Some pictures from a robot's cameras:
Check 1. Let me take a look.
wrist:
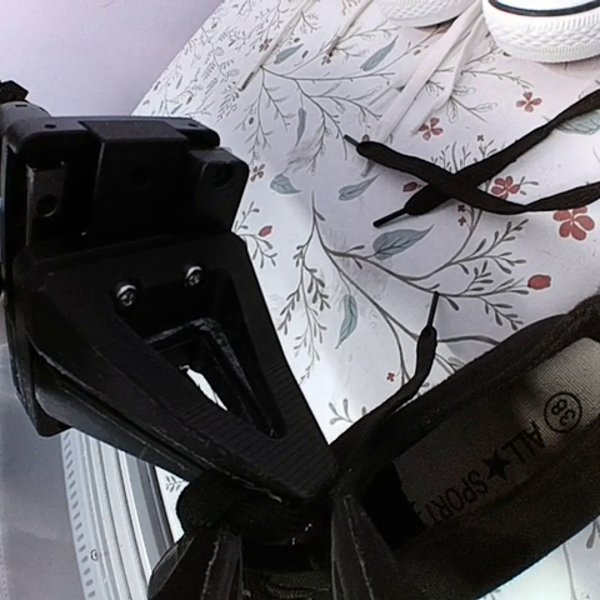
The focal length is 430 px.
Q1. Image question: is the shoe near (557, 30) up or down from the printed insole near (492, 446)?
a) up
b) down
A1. a) up

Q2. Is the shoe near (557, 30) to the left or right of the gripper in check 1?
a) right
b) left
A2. a) right

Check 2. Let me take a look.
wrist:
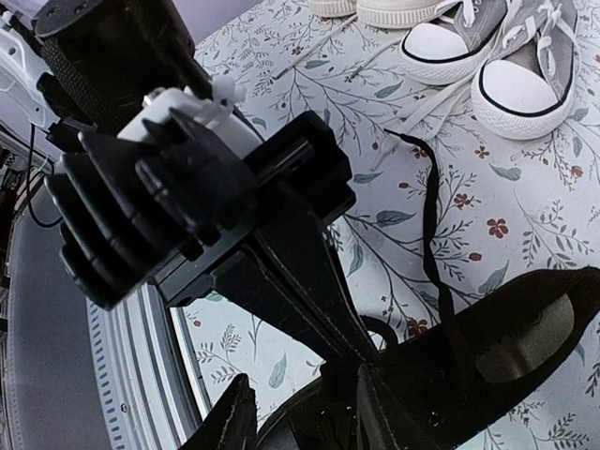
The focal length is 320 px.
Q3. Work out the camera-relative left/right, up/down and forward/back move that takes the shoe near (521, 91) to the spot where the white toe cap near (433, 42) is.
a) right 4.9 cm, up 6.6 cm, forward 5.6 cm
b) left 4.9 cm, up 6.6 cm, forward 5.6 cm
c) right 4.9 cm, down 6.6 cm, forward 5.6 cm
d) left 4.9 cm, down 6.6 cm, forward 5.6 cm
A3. b) left 4.9 cm, up 6.6 cm, forward 5.6 cm

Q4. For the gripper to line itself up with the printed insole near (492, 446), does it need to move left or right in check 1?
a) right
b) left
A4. a) right

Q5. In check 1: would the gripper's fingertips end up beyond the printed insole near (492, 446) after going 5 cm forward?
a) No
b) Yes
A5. b) Yes

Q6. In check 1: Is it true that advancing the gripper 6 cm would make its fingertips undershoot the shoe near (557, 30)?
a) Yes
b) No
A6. a) Yes

